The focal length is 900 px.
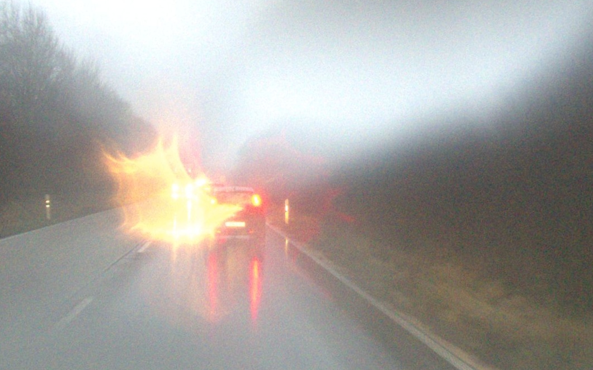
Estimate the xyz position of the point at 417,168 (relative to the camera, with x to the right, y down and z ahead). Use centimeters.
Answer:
(401, -52, 3032)

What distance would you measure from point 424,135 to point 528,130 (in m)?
11.3

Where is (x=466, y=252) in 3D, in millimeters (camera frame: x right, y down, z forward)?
(4775, 1826, 25822)

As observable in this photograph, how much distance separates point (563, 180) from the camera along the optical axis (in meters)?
19.2

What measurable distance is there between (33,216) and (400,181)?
766 inches

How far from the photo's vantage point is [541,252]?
1792cm

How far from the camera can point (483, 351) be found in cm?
866

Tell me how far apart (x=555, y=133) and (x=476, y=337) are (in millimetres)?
13690

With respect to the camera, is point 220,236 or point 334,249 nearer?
point 334,249

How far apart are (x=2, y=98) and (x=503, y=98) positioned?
30.9 m

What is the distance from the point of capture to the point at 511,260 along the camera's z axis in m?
21.3

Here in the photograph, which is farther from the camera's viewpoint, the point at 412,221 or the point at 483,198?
the point at 412,221

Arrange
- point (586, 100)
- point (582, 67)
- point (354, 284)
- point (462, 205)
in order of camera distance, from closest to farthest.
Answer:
point (354, 284)
point (586, 100)
point (582, 67)
point (462, 205)

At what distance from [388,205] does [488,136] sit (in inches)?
218

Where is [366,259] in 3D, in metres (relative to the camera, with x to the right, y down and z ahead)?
(1.30, 1.33, 17.15)

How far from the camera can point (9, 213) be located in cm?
3873

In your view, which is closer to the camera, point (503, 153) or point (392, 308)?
point (392, 308)

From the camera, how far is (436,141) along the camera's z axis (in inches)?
1327

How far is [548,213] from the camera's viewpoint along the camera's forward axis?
1763 centimetres

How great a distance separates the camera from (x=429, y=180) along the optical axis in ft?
100

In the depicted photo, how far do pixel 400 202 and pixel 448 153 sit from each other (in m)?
4.09

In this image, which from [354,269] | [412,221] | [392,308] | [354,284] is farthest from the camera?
[412,221]

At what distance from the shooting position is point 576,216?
17.2m
